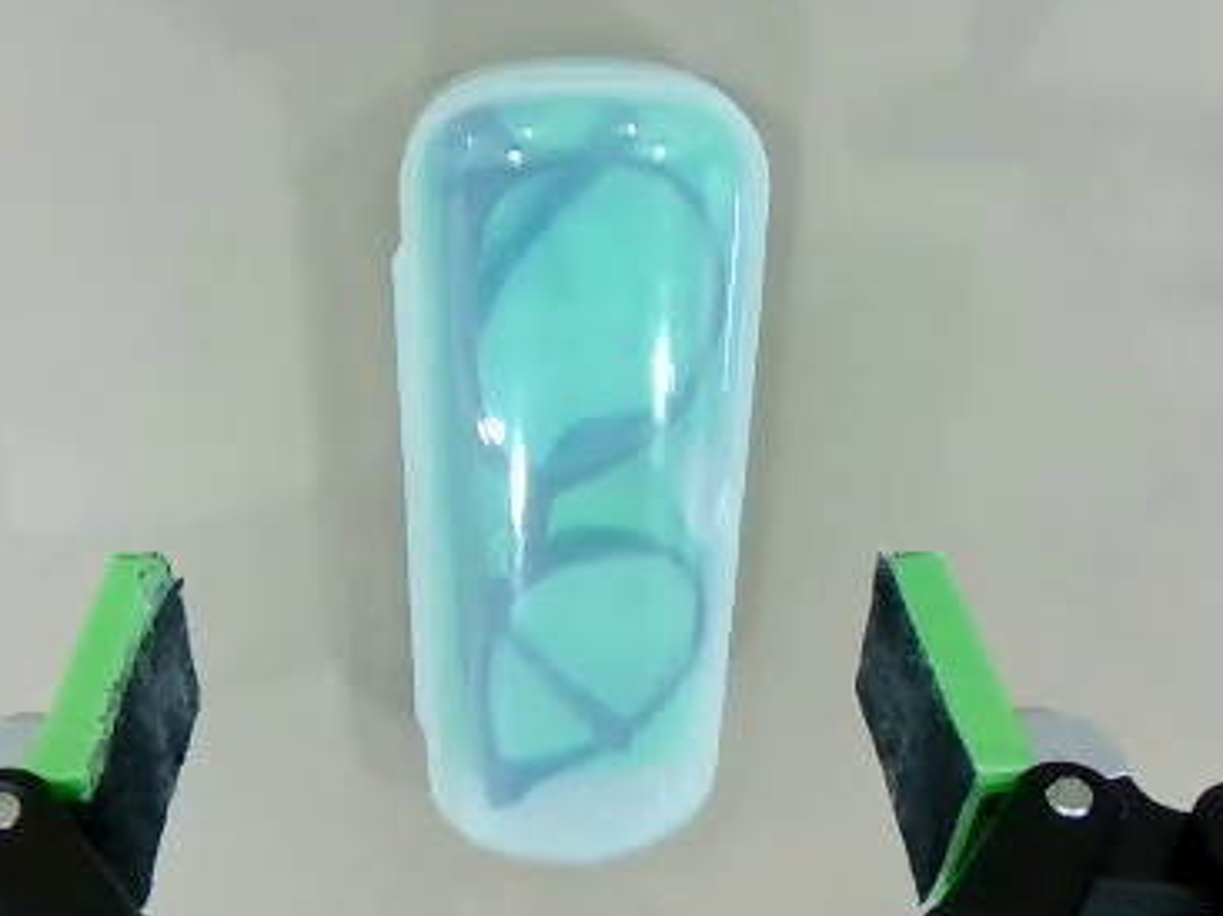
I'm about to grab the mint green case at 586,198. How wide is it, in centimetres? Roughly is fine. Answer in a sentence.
To fit around the mint green case at 586,198, the fingers should spread 6 centimetres.
